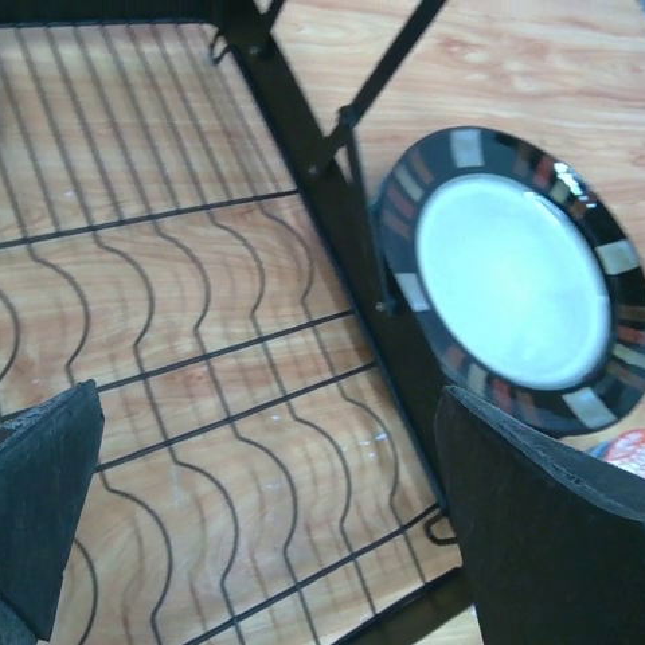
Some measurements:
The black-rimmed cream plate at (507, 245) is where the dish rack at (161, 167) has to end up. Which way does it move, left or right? Right
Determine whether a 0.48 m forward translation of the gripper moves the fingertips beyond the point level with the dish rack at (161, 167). Yes
